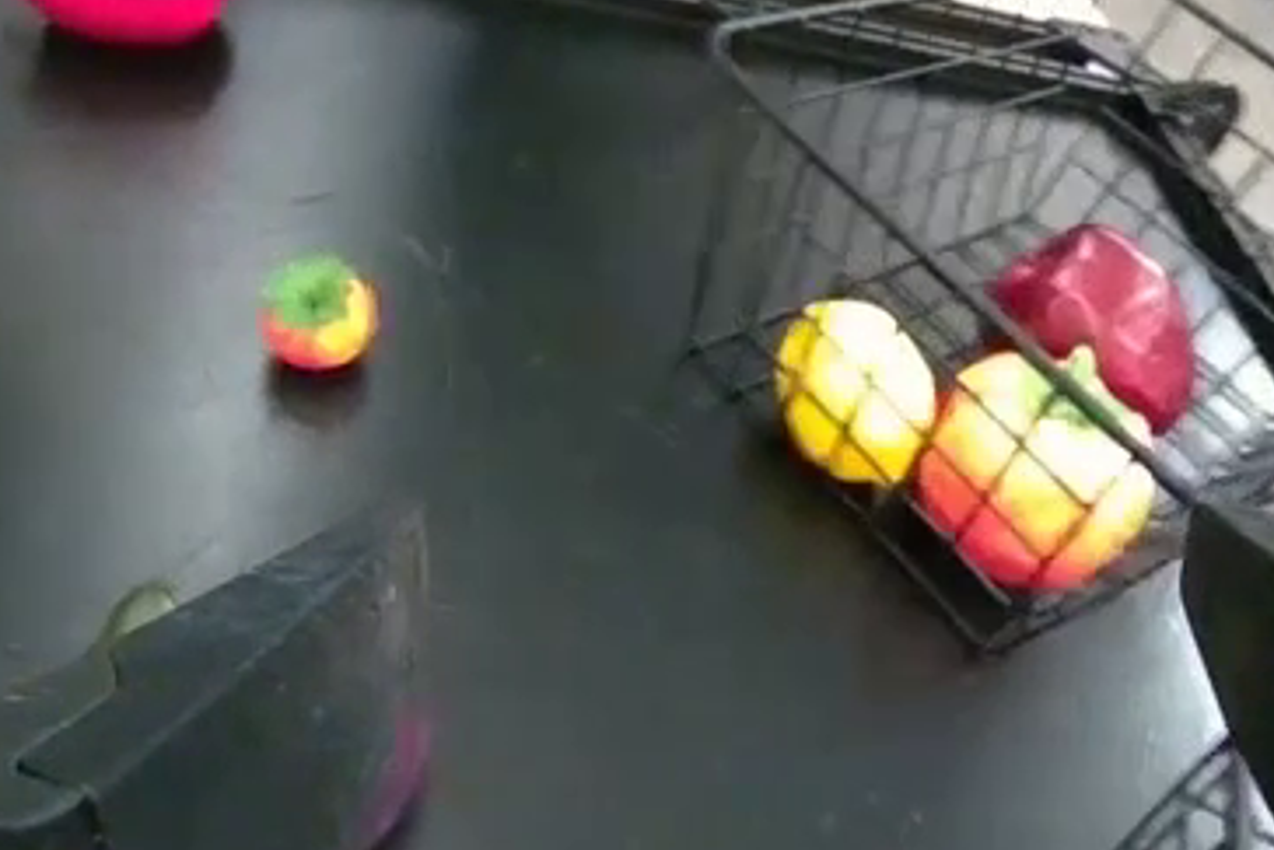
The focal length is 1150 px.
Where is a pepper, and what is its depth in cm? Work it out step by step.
Position in the image: (1086, 292)
Edge pixels: (1038, 249), (1191, 388)
Apparent size = √((1191 - 1038)² + (388 - 249)²) = 207 px
Real size ≈ 7.8 cm
Distance = focal length · real size / apparent size = 1150 · 7.8 / 207 = 43.3 cm
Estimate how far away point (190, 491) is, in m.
0.335
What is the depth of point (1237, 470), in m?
0.482
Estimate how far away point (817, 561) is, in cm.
38.9
